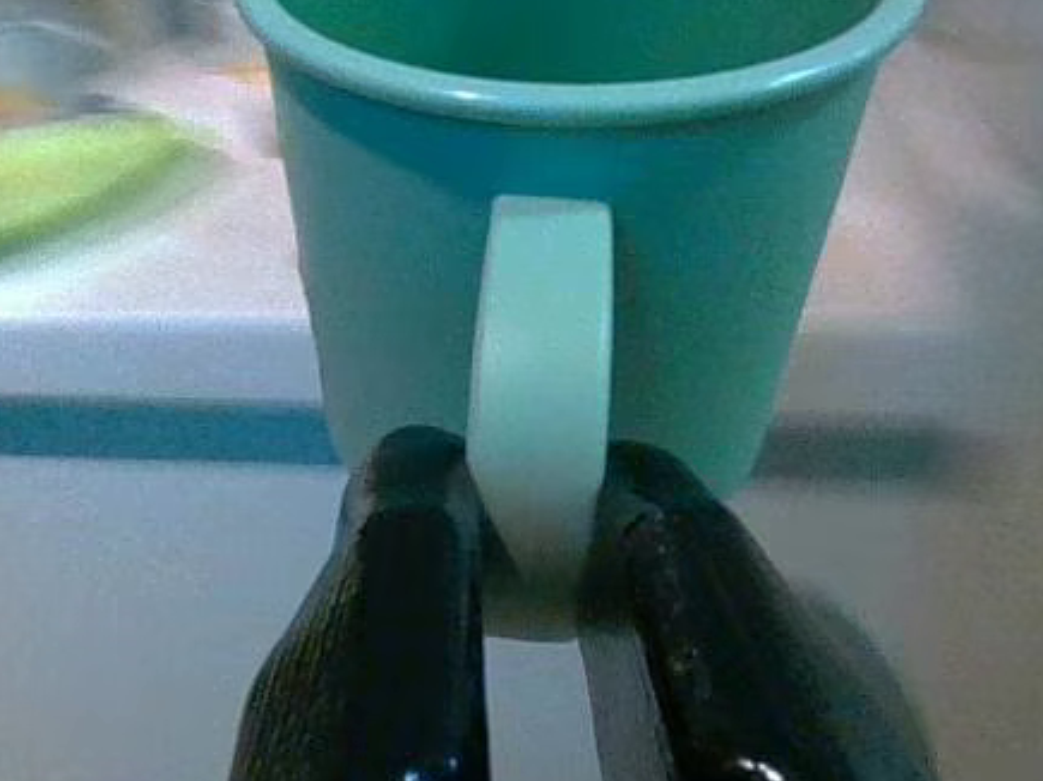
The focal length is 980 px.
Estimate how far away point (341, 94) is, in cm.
10.2
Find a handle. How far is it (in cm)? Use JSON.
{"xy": [535, 442], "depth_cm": 8.3}
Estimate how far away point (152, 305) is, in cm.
36.7
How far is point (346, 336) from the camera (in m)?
0.13
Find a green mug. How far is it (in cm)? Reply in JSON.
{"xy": [622, 89], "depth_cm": 9.2}
